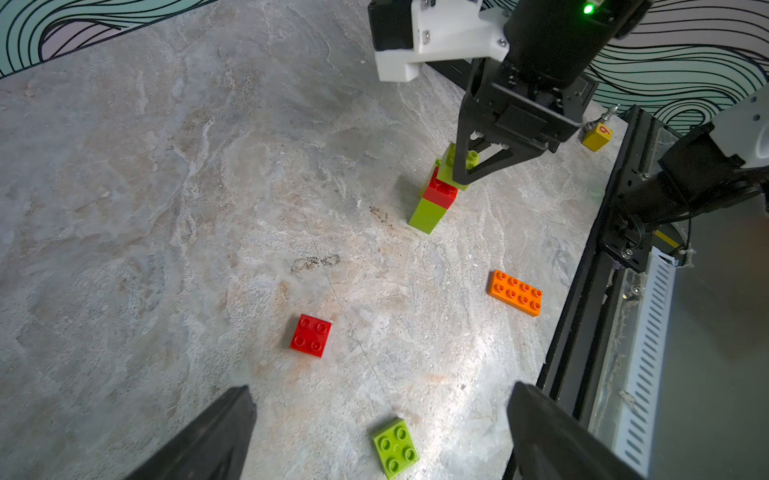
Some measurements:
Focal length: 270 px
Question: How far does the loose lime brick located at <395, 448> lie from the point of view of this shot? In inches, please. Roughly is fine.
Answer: 10

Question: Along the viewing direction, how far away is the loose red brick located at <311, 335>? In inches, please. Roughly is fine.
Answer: 10

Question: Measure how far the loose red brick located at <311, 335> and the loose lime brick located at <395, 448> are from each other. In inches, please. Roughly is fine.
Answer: 5

